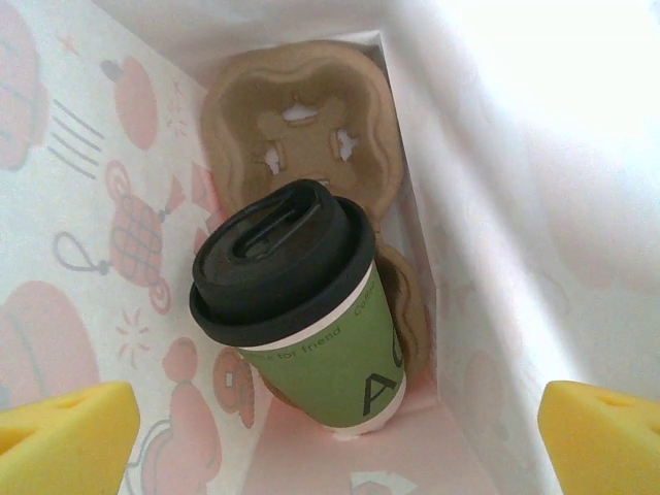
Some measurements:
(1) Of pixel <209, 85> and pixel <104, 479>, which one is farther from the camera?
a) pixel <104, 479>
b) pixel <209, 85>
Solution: b
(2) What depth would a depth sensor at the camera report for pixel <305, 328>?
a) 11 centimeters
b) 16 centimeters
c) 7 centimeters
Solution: b
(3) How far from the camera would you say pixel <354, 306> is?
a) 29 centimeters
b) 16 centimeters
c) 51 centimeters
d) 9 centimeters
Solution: b
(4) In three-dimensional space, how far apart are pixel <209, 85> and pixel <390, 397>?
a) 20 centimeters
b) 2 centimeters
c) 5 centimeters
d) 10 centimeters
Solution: a
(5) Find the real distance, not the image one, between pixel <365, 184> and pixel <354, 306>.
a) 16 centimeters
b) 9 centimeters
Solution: b
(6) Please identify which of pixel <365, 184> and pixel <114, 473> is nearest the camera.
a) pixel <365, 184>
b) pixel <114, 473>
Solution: b
